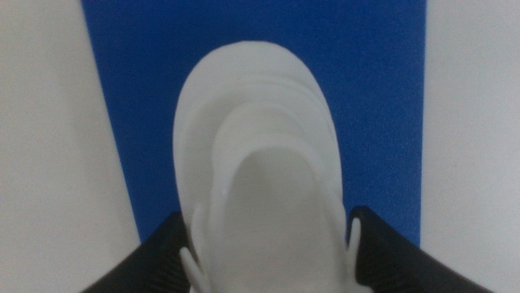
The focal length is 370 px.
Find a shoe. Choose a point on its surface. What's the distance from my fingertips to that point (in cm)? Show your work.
Where the fingertips would meet: pixel (275, 236), depth ≈ 11.9 cm
Shoe: pixel (257, 153), depth ≈ 14.0 cm
Forward = object depth - fingertip depth = 14.0 - 11.9 = 2.1 cm
Right of the fingertips ≈ -0.6 cm
Down from the fingertips ≈ -2.7 cm
Total distance = sqrt(forward^2 + right^2 + down^2) = sqrt(2.1^2 + (-0.6)^2 + (-2.7)^2) = 3.5 cm
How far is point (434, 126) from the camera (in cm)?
13.4
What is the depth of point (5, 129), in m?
0.138
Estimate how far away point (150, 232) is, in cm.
15.0
